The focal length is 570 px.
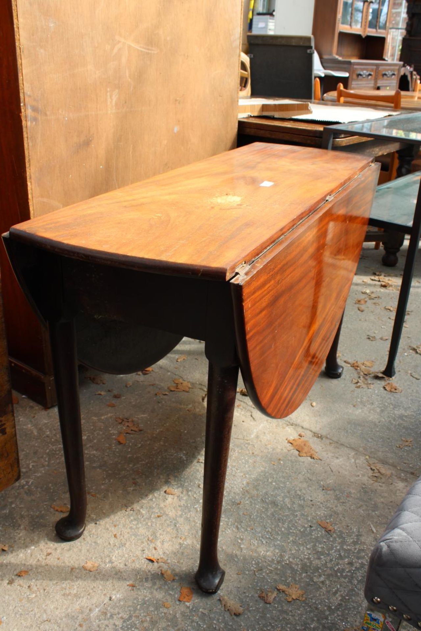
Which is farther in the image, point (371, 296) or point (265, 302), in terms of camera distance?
point (371, 296)

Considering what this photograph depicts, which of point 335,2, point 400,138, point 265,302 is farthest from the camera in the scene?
point 335,2

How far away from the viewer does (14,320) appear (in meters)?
2.01

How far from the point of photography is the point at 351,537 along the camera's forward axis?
155cm

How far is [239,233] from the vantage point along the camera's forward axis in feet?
3.73

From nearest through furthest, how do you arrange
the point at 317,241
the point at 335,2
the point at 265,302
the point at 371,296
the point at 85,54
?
the point at 265,302 < the point at 317,241 < the point at 85,54 < the point at 371,296 < the point at 335,2

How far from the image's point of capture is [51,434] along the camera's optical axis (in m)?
1.92

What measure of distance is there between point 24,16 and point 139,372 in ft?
4.47

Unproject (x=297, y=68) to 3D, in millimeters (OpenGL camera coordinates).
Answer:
(626, 1771, -4066)

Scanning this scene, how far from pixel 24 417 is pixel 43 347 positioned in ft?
0.88

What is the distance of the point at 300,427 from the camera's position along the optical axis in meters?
2.05

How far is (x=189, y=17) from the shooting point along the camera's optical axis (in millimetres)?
2068

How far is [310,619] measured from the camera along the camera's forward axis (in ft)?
4.31

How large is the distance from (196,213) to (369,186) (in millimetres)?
897

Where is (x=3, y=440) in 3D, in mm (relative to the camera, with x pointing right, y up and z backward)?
(-567, -342, -1550)

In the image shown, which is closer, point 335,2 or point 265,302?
point 265,302

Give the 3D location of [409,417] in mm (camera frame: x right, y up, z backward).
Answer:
(744, -383, -2121)

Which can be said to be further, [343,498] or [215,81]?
[215,81]

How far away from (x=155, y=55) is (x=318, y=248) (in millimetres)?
1029

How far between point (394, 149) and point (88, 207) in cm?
204

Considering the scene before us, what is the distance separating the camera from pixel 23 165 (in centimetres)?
164

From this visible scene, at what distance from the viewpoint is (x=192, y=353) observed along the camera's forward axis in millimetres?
2547

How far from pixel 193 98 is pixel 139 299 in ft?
4.41
